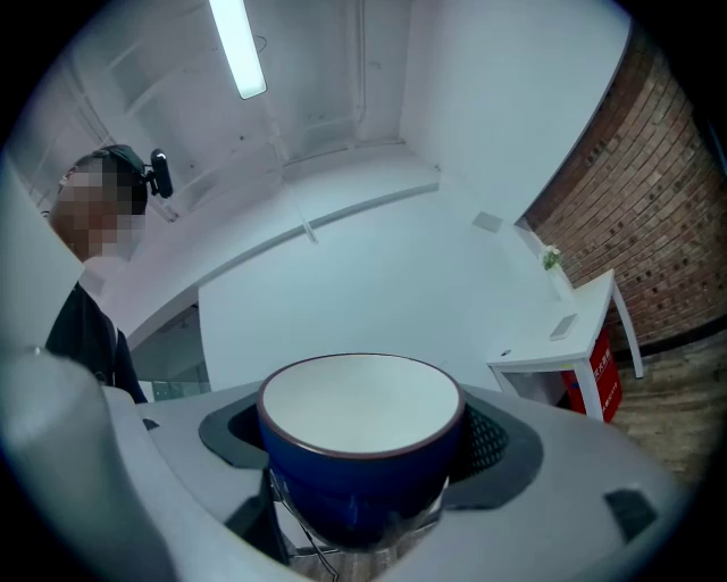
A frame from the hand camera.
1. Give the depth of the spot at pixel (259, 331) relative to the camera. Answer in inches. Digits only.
32.9
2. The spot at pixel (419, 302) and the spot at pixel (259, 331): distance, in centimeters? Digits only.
87.9
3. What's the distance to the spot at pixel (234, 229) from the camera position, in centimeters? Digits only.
104.3
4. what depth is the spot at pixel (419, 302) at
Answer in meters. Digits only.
0.906
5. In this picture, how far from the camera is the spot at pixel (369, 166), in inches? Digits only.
50.4
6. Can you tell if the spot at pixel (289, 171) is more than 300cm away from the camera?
No.
